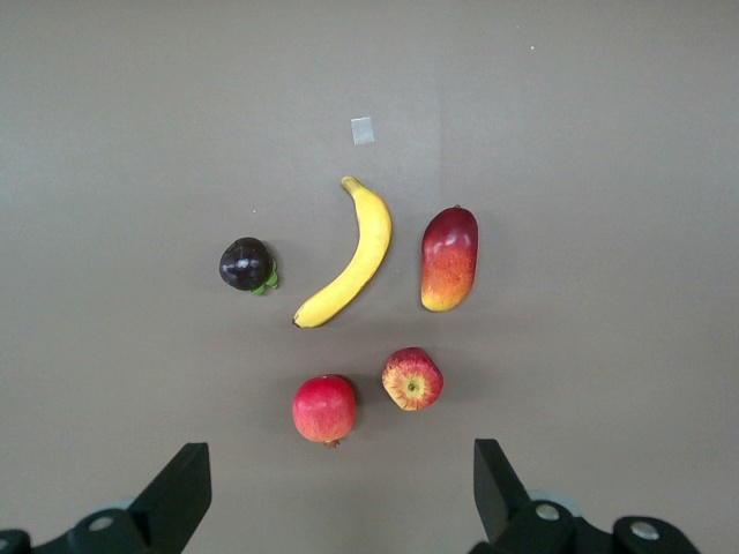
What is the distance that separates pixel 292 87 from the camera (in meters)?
0.526

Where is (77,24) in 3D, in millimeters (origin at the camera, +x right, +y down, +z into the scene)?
(-349, -305, 526)

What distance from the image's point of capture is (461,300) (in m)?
0.517

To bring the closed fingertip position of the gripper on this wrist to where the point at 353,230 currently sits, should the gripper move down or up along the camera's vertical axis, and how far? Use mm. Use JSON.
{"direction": "up", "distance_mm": 125}

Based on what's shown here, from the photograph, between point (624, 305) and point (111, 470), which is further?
point (111, 470)

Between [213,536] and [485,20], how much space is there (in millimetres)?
748

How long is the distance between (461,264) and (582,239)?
164 millimetres

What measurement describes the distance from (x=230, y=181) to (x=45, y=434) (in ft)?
1.418

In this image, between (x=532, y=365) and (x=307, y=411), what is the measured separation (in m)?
0.283

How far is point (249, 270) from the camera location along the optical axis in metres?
0.508

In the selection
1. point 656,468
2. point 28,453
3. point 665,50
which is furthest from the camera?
point 28,453

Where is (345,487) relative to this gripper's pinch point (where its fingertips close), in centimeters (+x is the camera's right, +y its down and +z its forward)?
(-2.6, 21.3, 43.1)

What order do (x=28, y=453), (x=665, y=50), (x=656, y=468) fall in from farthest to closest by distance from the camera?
1. (x=28, y=453)
2. (x=656, y=468)
3. (x=665, y=50)

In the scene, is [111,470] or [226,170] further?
[111,470]

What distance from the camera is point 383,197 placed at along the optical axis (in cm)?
54.0

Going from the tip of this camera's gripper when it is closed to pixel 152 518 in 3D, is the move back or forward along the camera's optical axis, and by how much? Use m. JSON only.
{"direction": "back", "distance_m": 0.050}

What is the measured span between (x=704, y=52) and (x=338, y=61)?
414 millimetres

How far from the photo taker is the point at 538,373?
0.561 meters

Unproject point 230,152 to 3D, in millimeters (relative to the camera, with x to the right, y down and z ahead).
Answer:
(-173, -156, 540)

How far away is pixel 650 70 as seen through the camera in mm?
506

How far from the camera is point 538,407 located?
0.568 m

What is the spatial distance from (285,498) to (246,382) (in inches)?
6.66

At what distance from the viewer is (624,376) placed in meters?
0.557

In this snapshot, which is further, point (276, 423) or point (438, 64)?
point (276, 423)

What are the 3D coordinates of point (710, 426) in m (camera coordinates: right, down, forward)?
(0.427, 0.183, 0.561)

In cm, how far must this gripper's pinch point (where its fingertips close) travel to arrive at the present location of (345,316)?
39.9

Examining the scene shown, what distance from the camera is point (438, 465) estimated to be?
1.921ft
